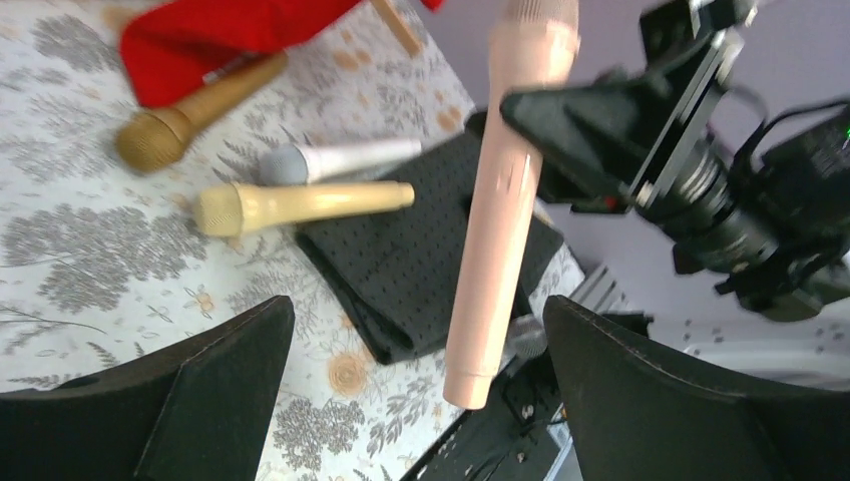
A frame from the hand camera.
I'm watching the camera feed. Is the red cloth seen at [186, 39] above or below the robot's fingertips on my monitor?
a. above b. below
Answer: a
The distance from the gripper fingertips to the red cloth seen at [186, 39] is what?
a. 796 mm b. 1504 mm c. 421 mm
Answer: c
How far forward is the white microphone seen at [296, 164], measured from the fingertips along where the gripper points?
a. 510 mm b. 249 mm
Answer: b
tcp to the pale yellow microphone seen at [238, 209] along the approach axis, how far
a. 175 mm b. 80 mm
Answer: a
